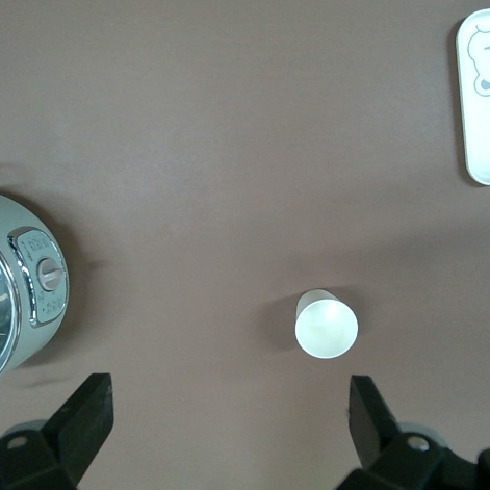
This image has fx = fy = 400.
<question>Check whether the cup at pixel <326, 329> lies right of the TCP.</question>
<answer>yes</answer>
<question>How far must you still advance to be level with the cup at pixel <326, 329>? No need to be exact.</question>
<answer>324mm more.</answer>
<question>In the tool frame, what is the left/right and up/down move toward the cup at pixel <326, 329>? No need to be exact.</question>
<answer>It's 95mm right and 70mm down.</answer>
